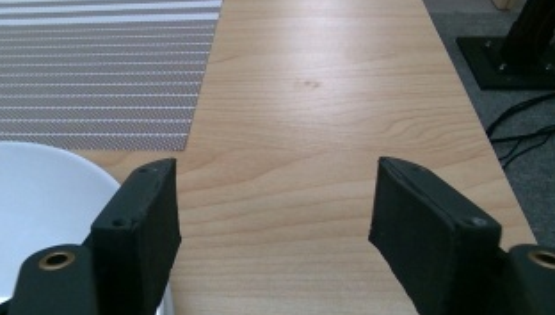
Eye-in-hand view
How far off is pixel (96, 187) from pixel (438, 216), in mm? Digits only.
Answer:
141
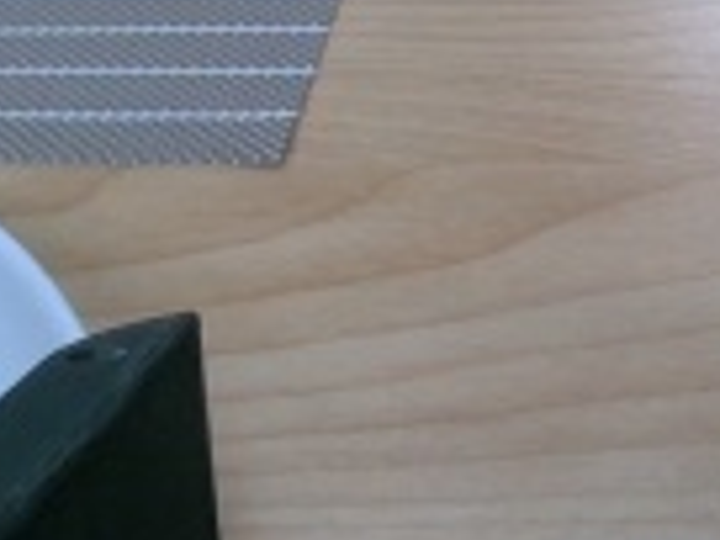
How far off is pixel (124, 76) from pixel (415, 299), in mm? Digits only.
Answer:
87
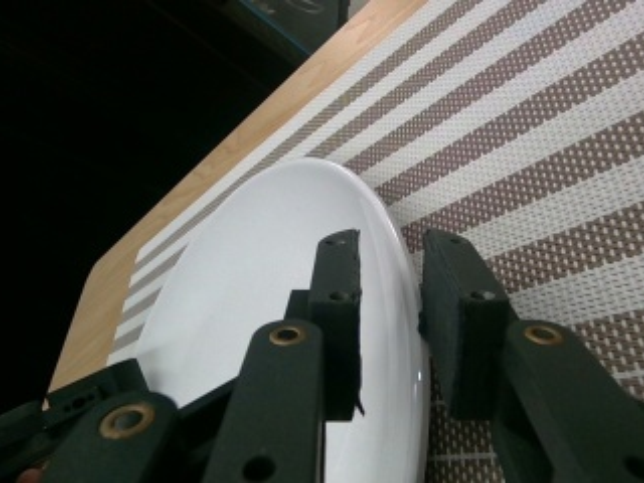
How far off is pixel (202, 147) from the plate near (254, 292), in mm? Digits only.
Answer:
1194
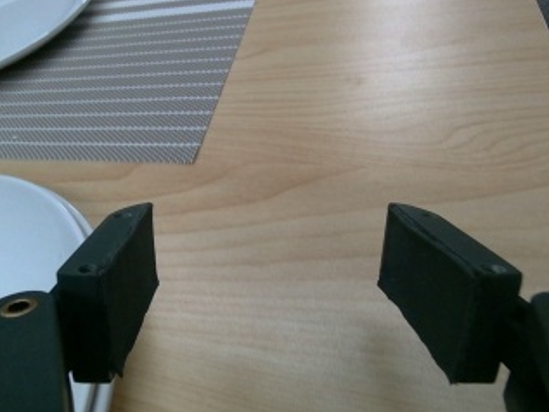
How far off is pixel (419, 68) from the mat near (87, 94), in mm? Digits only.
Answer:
203
